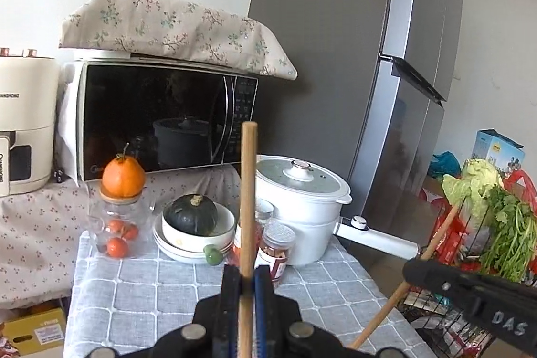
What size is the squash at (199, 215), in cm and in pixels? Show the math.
Real span ≈ 10.5 cm
Opposite edges: (167, 207), (217, 220)
Apparent span = sqrt((217 - 167)^2 + (220 - 207)^2) = 52 px
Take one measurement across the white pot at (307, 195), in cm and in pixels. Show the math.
Real span ≈ 22.3 cm
Opposite edges: (298, 265), (305, 161)
Apparent span = sqrt((305 - 298)^2 + (265 - 161)^2) = 104 px
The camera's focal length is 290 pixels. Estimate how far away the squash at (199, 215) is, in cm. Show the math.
Distance from the camera = focal length * real span / apparent span = 290 * 10.5 / 52 = 58.6 cm
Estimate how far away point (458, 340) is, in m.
0.48
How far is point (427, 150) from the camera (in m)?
1.17
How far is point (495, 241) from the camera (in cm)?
36.7
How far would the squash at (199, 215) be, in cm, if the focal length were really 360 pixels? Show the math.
Distance from the camera = focal length * real span / apparent span = 360 * 10.5 / 52 = 72.7 cm
